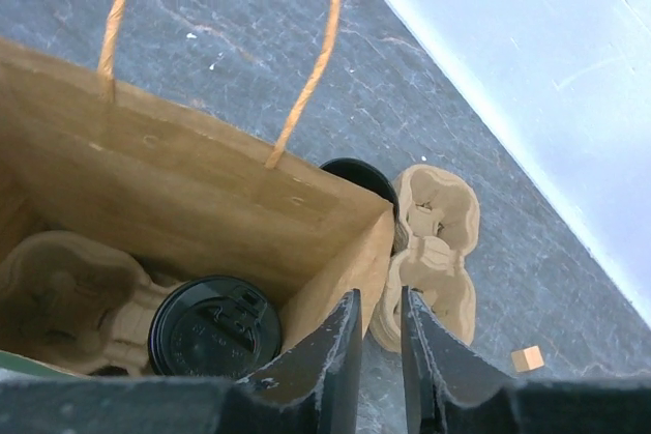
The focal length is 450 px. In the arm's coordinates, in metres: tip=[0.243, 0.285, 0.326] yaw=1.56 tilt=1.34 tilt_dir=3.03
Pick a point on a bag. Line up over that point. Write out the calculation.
Bag: pixel (85, 157)
Spot straight below the gripper: (241, 400)
Offset right in the image ≈ -0.127 m
Offset up in the image ≈ 0.104 m
Image right, in the arm's axes = (cos(yaw), sin(yaw)) = (cos(1.56), sin(1.56)) = (0.011, 1.000)
Image up, in the arm's axes = (-sin(yaw), cos(yaw)) = (-1.000, 0.011)
Move = offset right × image right + offset up × image up = -0.127 × (0.011, 1.000) + 0.104 × (-1.000, 0.011) = (-0.105, -0.126) m
New position = tip + move = (0.243, 0.285) + (-0.105, -0.126) = (0.138, 0.159) m
Distance to move = √((-0.105)² + (-0.126)²) = 0.164 m
Lined up to begin with (within 0.02 m)? 0.164 ≥ 0.02, so no
